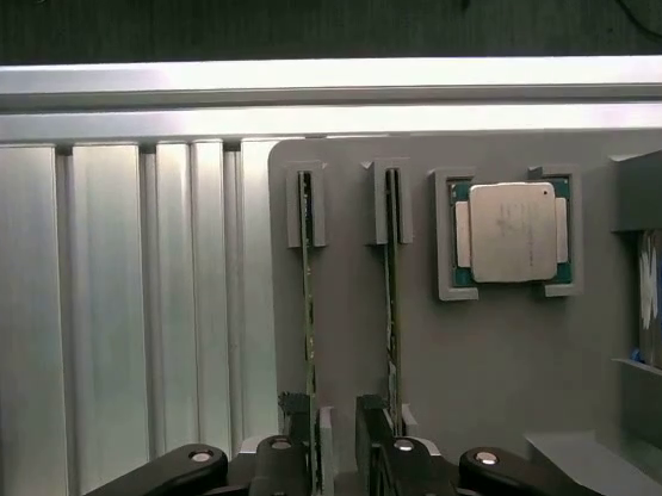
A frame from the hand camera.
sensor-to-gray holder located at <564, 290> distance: 210mm
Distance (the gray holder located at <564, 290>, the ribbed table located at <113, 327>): 208mm
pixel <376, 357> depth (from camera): 215mm
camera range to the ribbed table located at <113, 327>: 218mm
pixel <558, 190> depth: 210mm
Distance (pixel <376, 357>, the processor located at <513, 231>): 82mm
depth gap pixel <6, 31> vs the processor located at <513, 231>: 820mm
